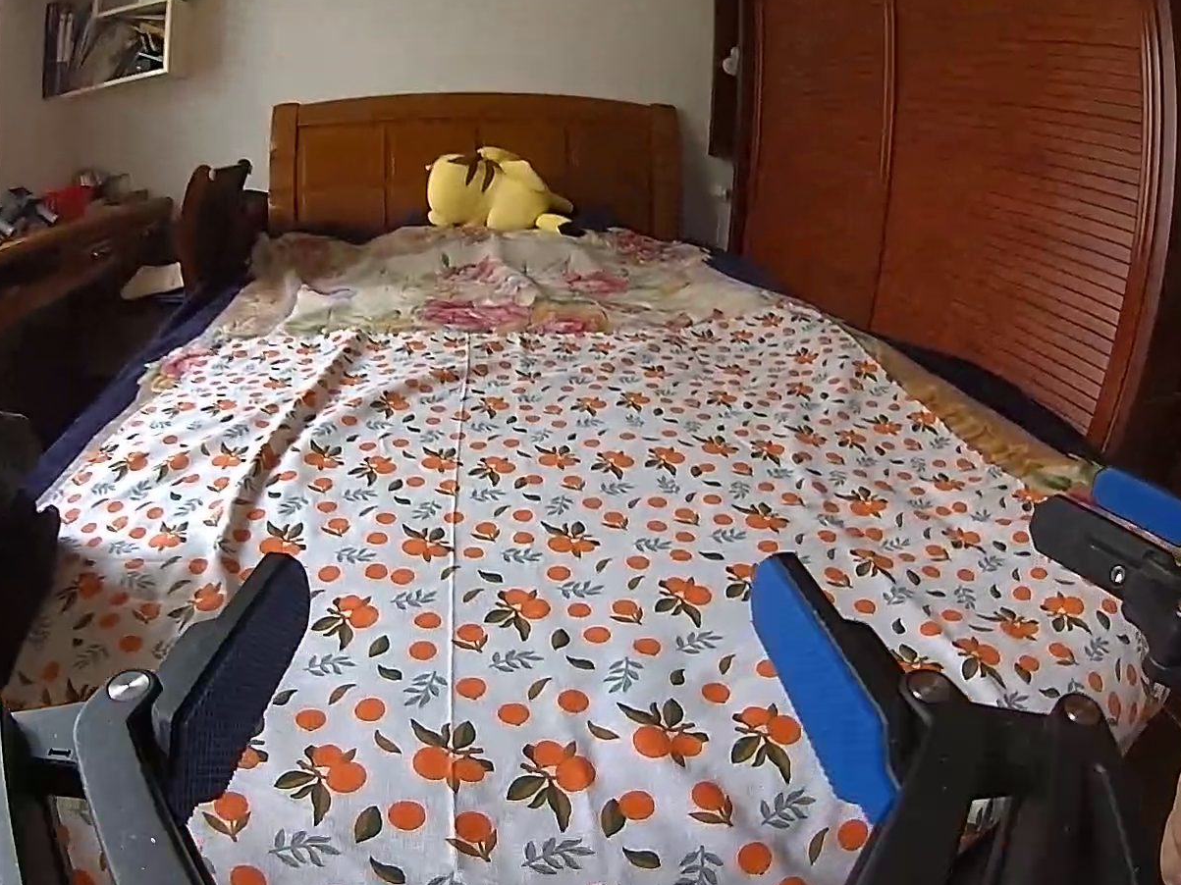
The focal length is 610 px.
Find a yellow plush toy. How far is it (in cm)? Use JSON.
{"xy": [492, 187], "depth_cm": 172.0}
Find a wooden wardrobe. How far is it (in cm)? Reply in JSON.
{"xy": [988, 94], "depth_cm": 73.2}
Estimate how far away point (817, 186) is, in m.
1.35
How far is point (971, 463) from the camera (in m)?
0.60
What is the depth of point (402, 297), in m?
1.30
